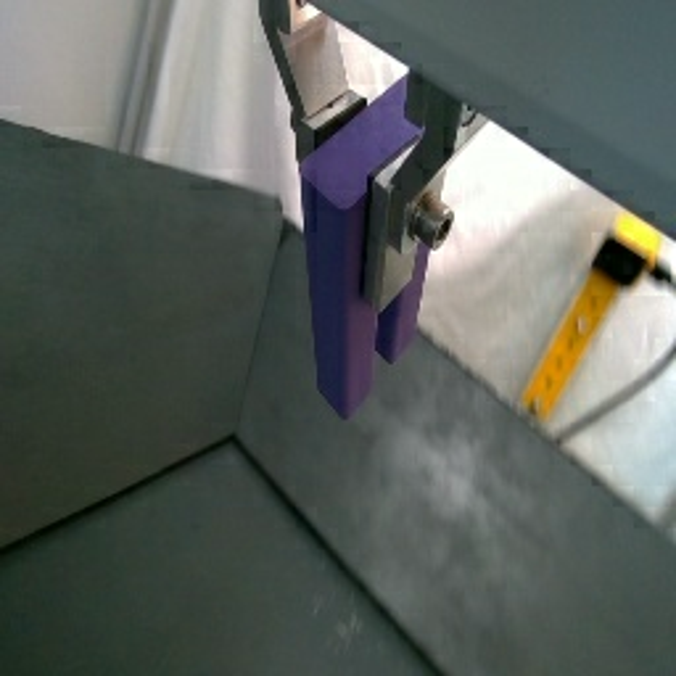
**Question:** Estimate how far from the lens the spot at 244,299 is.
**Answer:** 18.2 inches.

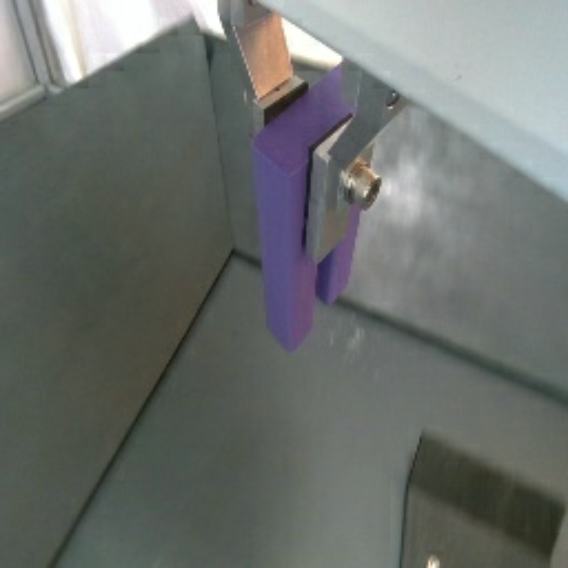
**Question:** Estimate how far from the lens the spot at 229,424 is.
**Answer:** 13.2 inches.

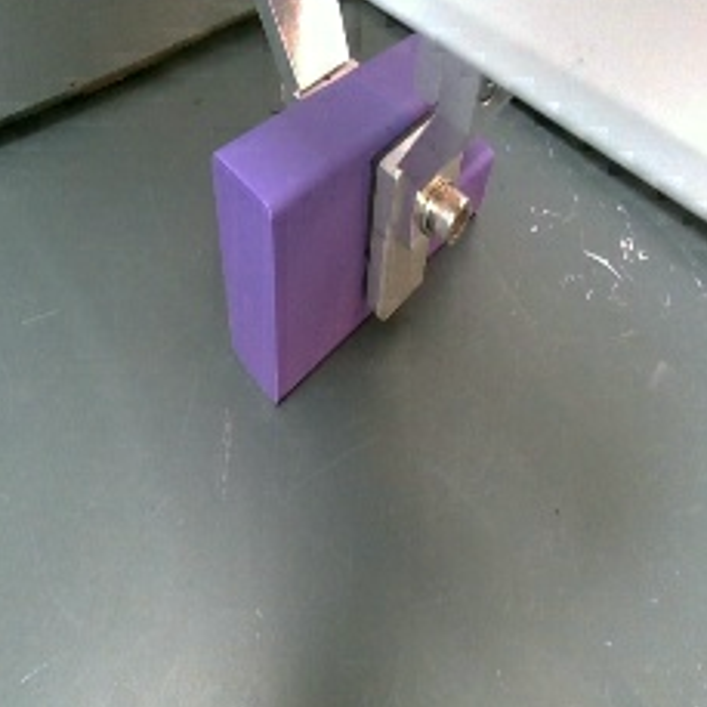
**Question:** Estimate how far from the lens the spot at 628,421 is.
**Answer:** 5.7 inches.

